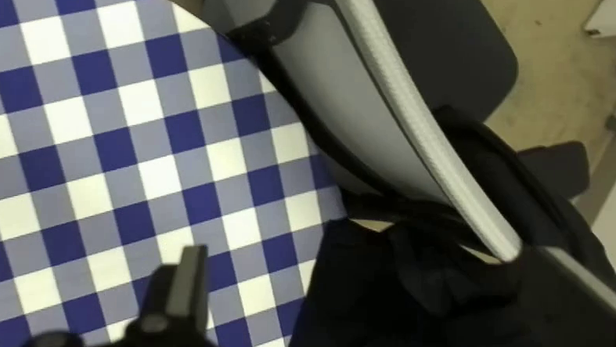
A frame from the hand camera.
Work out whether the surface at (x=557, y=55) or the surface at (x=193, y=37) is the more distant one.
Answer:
The surface at (x=557, y=55) is deeper.
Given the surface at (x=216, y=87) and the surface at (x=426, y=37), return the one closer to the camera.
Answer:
The surface at (x=216, y=87) is in front.
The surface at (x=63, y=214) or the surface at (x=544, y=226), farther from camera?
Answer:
The surface at (x=63, y=214), it's more distant.
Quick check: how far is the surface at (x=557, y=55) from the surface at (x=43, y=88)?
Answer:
Somewhere around 63.3 in.
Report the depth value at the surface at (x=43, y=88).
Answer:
Estimated at 24.0 in.
